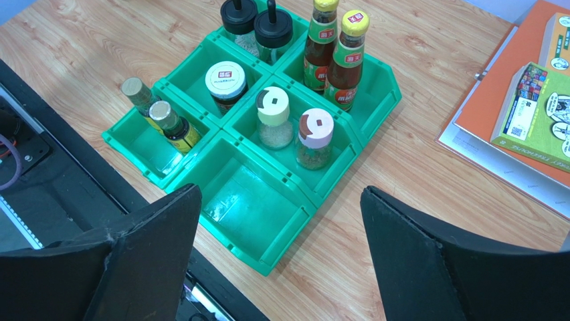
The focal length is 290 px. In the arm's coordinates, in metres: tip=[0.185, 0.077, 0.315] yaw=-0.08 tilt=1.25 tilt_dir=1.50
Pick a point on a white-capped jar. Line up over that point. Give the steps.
White-capped jar: pixel (226, 81)
Where the gripper would land: (287, 241)
Offset right in the image ≈ -0.088 m
Offset up in the image ≈ 0.226 m
Image right, in the arm's axes = (cos(yaw), sin(yaw)) = (cos(-0.08), sin(-0.08)) = (0.997, -0.080)
Image up, in the arm's axes = (-sin(yaw), cos(yaw)) = (0.080, 0.997)
Move = offset right × image right + offset up × image up = -0.088 × (0.997, -0.080) + 0.226 × (0.080, 0.997) = (-0.070, 0.232) m
Target = tip + move = (0.185, 0.077) + (-0.070, 0.232) = (0.115, 0.309) m
Distance to move = √((-0.070)² + 0.232²) = 0.242 m
Lined up already (within 0.02 m)? 0.242 ≥ 0.02, so no
